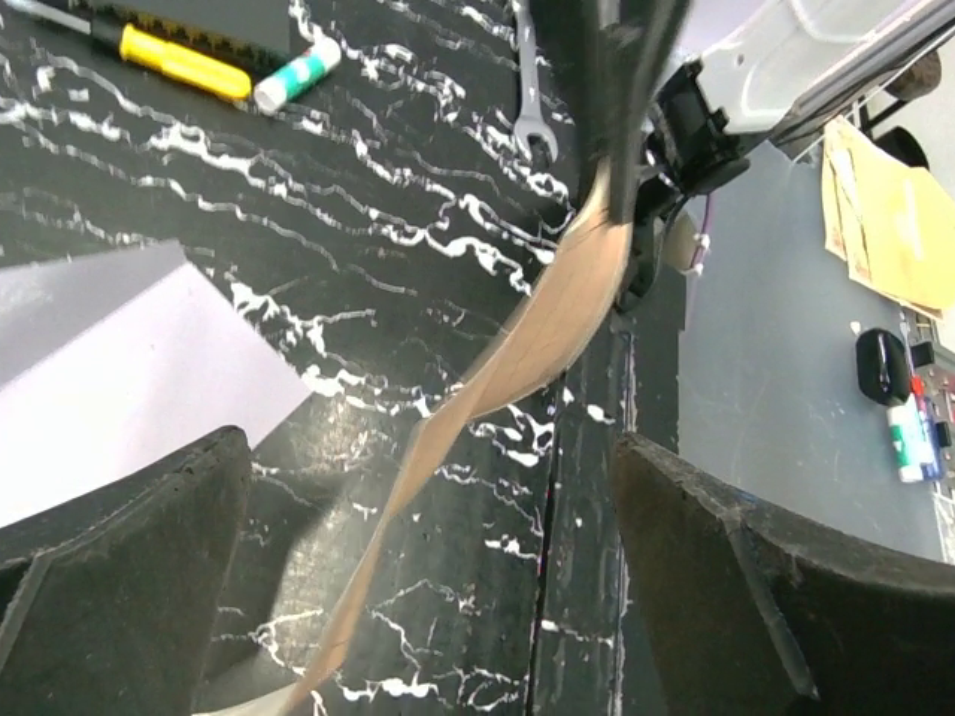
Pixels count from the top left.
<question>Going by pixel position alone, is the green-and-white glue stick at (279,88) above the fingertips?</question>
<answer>Yes</answer>
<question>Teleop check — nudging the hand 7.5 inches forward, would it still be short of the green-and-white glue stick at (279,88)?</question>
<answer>Yes</answer>
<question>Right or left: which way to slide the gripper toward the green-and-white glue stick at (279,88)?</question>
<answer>Left</answer>
